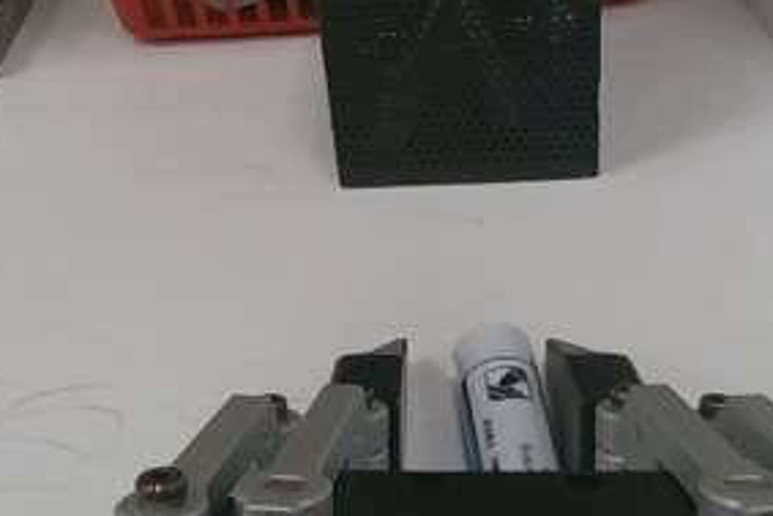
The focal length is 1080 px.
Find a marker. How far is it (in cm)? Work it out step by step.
Pixel: (495, 402)
Endpoints: (466, 408), (539, 395)
Apparent span = √((539 - 466)² + (408 - 395)²) = 74 px
Physical span ≈ 1.4 cm
Distance from the camera = focal length · physical span / apparent span = 1080 · 1.4 / 74 = 20.4 cm
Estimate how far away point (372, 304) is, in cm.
25.4
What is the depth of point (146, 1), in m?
0.381
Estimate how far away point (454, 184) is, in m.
0.296
